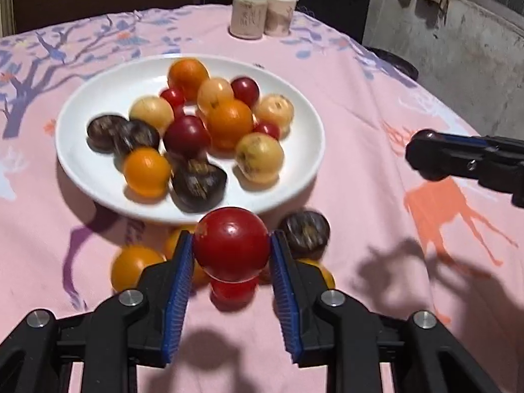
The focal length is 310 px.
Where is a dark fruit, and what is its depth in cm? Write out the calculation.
Position in the image: (308, 230)
Edges: (295, 211), (320, 257)
Span in pixels = √((320 − 295)² + (257 − 211)²) = 52 px
Real span ≈ 3.9 cm
Distance = focal length × real span / span in pixels = 310 × 3.9 / 52 = 23.2 cm
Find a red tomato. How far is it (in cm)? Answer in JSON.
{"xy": [231, 244], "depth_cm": 10.7}
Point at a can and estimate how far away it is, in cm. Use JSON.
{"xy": [247, 13], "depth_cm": 51.5}
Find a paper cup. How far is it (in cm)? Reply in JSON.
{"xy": [280, 13], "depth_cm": 54.4}
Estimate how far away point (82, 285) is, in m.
0.18
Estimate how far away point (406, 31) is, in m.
1.42
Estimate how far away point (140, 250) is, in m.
0.18
